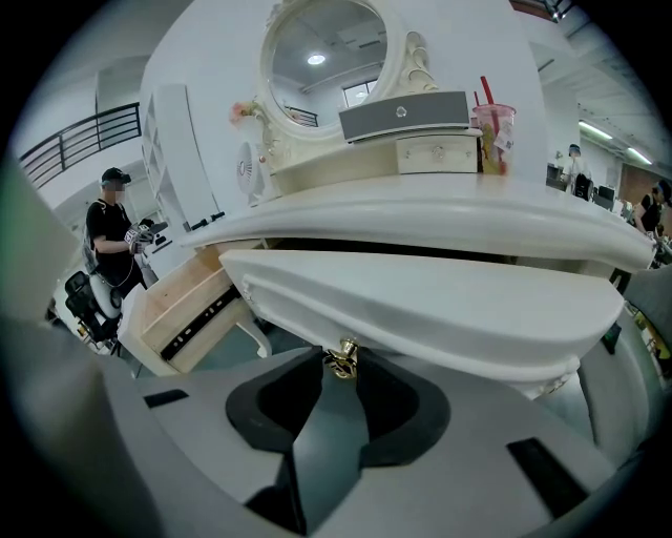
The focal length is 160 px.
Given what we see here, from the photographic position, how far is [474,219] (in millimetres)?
62

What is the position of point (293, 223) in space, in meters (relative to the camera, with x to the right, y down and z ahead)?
(-0.039, -0.040, 0.132)

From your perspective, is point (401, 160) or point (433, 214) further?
point (401, 160)

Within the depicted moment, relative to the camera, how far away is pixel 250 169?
0.336 meters

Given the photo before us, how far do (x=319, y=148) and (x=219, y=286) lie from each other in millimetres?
495

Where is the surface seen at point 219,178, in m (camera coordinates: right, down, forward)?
(-0.749, -0.580, 0.783)

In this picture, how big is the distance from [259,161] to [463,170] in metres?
0.463

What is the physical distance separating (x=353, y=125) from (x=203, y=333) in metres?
0.452

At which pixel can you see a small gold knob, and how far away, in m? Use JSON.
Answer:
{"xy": [340, 361], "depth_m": 0.107}

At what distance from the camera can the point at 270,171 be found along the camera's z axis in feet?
1.173

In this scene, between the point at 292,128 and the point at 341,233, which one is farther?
the point at 292,128

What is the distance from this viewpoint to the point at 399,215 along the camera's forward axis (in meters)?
0.082

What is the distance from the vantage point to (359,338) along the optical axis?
0.110 m

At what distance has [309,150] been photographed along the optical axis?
46.0 cm

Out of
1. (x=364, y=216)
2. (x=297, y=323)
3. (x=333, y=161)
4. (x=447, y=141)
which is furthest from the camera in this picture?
(x=333, y=161)

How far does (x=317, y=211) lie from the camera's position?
0.379ft

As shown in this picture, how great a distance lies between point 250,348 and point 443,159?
1.204m

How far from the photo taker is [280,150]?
1.638 ft
